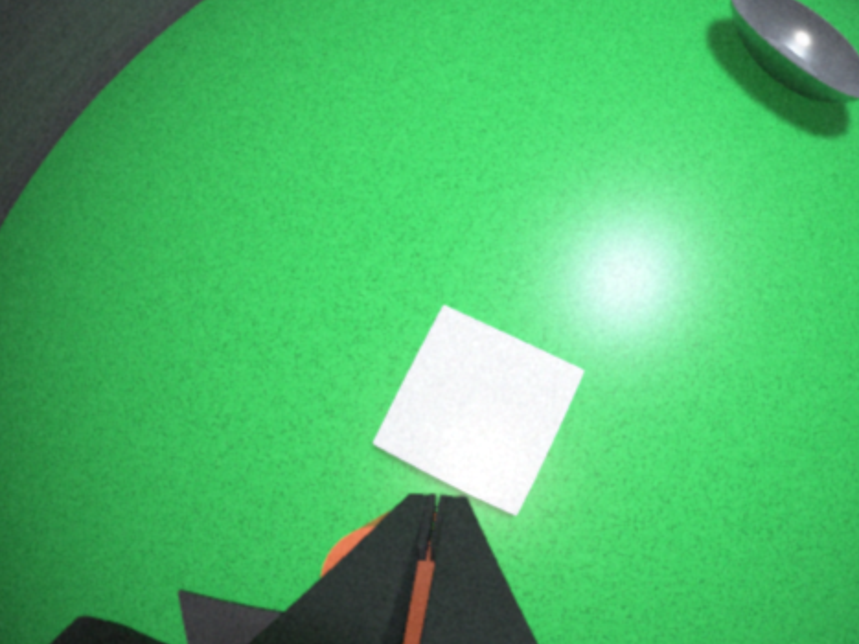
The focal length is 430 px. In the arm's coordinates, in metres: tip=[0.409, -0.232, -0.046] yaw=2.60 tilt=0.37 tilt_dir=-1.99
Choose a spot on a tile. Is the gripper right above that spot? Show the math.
Tile: pixel (479, 409)
Spot straight below the gripper: (450, 488)
Error right in the picture ≈ 0.011 m
Error up in the picture ≈ 0.031 m
Picture right, in the arm's axes = (cos(yaw), sin(yaw)) = (cos(2.60), sin(2.60)) = (-0.857, 0.516)
Picture up, in the arm's axes = (-sin(yaw), cos(yaw)) = (-0.516, -0.857)
Move = error right × picture right + error up × picture up = 0.011 × (-0.857, 0.516) + 0.031 × (-0.516, -0.857) = (-0.025, -0.021) m
Goal = tip + move = (0.409, -0.232) + (-0.025, -0.021) = (0.384, -0.253) m
Length of the move = √((-0.025)² + (-0.021)²) = 0.033 m
Lined up (within 0.02 m)? 0.033 ≥ 0.02, so no
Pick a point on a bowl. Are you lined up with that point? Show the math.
Bowl: pixel (801, 45)
Spot straight below the gripper: (450, 488)
Error right in the picture ≈ 0.248 m
Error up in the picture ≈ 0.306 m
Picture right, in the arm's axes = (cos(yaw), sin(yaw)) = (cos(2.60), sin(2.60)) = (-0.857, 0.516)
Picture up, in the arm's axes = (-sin(yaw), cos(yaw)) = (-0.516, -0.857)
Move = error right × picture right + error up × picture up = 0.248 × (-0.857, 0.516) + 0.306 × (-0.516, -0.857) = (-0.370, -0.134) m
Goal = tip + move = (0.409, -0.232) + (-0.370, -0.134) = (0.039, -0.366) m
Length of the move = √((-0.370)² + (-0.134)²) = 0.394 m
Lined up (within 0.02 m)? 0.394 ≥ 0.02, so no
